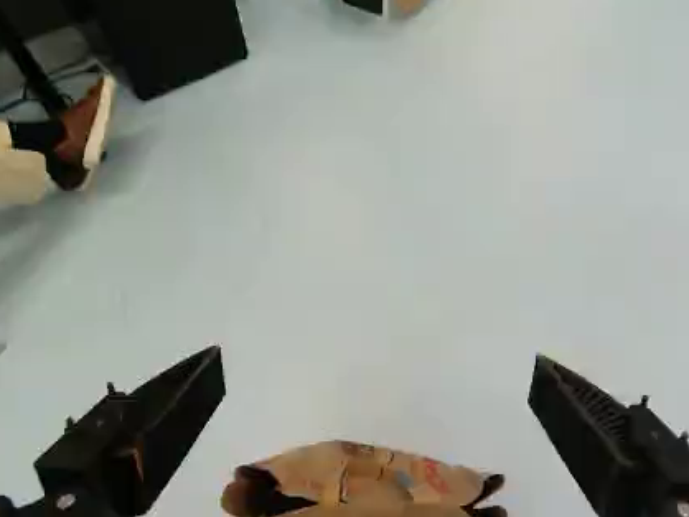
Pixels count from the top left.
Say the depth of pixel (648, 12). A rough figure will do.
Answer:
185 centimetres
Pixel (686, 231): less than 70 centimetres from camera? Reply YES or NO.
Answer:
NO
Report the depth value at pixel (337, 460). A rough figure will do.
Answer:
63 centimetres
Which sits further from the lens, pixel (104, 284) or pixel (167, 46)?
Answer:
Pixel (167, 46)
